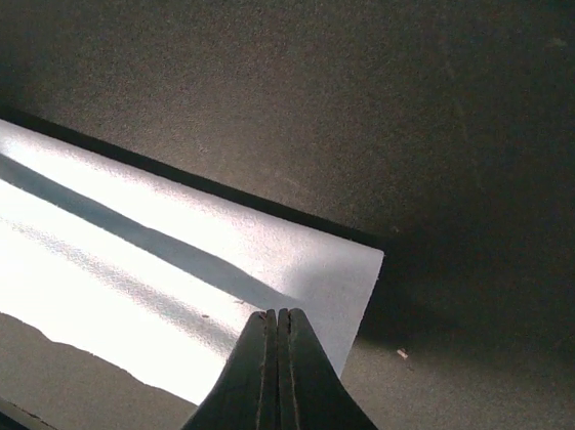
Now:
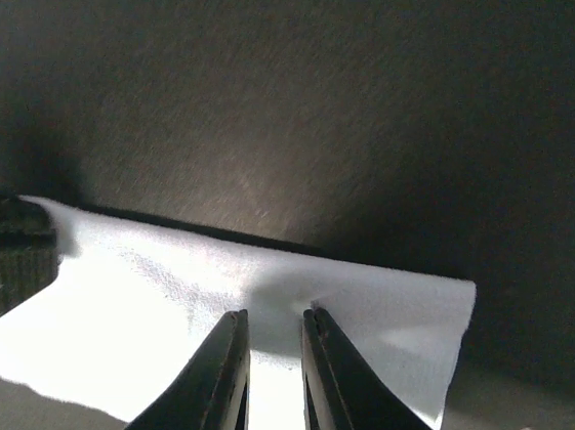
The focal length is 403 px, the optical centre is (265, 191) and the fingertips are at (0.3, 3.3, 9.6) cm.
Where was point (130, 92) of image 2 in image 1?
[107, 36]
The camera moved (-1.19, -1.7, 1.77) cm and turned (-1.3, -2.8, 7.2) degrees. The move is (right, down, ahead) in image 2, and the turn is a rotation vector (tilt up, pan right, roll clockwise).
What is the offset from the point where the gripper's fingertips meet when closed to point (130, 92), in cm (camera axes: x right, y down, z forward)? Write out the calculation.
In image 1: (107, 36)
Lens distortion: small
Corrected for the turn = (107, 36) rotated by (1.3, 2.8, -7.2) degrees = (110, 48)
Parallax in y = 48 - 92 = -44 px
Pixels from centre = 48 - 191 = -143 px
Depth = (focal length * move down - pixels from centre * move ahead) / parallax = (403 * (-1.7) - (-143) * 1.77) / (-44) = (-685.1 - (-253.11)) / (-44) = -431.99 / (-44) = 9.8 cm
Right of the camera = (x - centre x) * depth / focal length = (130 - 265) * 9.8 / 403 = -3.3 cm
Down from the camera = (y - centre y) * depth / focal length = (92 - 191) * 9.8 / 403 = -2.4 cm
From the fingertips = (right, down, depth) - fingertips = (-3.3, -2.4, 9.8) - (0.3, 3.3, 9.6) = (-3.6, -5.7, 0.2) cm
Between the fingers? no
